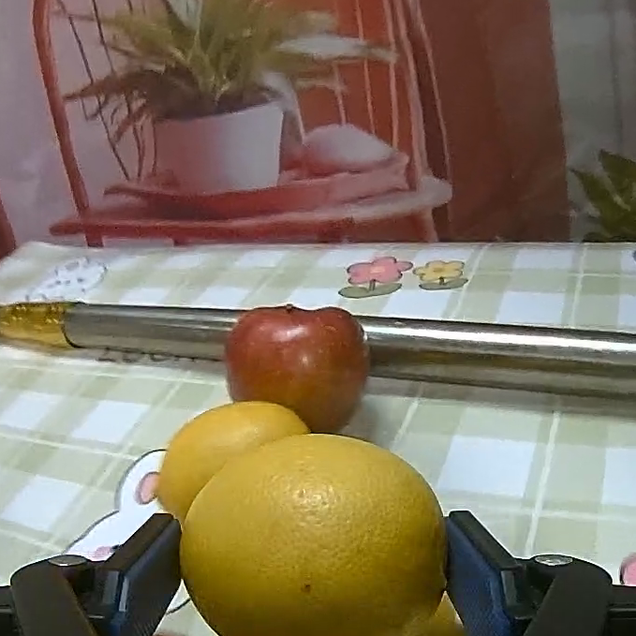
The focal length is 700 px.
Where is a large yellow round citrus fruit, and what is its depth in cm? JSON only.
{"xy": [314, 554], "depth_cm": 11.9}
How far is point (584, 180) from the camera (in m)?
0.585
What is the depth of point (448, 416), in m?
0.307
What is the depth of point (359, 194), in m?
0.665
